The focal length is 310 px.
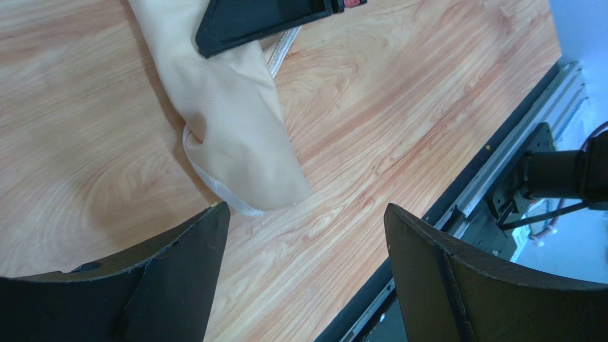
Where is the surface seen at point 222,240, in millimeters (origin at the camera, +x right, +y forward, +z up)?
(-38, 136, -29)

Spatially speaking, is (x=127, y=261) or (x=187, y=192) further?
(x=187, y=192)

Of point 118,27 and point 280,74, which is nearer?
point 118,27

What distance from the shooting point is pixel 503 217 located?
0.39m

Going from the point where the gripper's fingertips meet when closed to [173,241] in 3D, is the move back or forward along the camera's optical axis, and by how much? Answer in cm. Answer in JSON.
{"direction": "back", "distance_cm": 5.5}

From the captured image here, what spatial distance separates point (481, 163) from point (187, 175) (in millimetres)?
359

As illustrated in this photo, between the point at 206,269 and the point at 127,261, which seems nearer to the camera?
the point at 127,261

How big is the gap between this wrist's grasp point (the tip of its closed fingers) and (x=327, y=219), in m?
0.11

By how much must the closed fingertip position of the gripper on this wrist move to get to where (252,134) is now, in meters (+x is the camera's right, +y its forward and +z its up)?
(-0.033, 0.037, 0.043)

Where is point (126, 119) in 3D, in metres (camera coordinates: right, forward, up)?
(-0.106, 0.178, 0.032)

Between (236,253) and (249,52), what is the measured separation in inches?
5.22

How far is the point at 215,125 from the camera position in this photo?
6.98 inches

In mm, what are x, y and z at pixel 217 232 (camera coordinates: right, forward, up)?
(-37, 126, -24)

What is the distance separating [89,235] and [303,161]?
0.14 m

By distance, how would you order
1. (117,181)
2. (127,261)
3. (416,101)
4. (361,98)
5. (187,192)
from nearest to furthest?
(127,261), (117,181), (187,192), (361,98), (416,101)

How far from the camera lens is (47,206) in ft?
0.52

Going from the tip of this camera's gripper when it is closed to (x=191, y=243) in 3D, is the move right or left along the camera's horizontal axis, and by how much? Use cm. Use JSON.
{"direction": "left", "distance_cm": 3.7}

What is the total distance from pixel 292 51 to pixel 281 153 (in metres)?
0.09

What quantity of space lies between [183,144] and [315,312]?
0.539 ft

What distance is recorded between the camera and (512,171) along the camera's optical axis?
1.319ft

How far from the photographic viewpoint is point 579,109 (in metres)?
0.55

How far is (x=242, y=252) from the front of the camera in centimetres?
21.5

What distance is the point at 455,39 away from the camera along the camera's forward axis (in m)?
0.35

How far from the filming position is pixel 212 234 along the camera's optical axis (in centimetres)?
12.1

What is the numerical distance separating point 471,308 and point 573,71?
2.249ft

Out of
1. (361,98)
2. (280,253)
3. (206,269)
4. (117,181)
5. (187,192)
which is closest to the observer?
(206,269)

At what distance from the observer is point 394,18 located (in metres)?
0.30
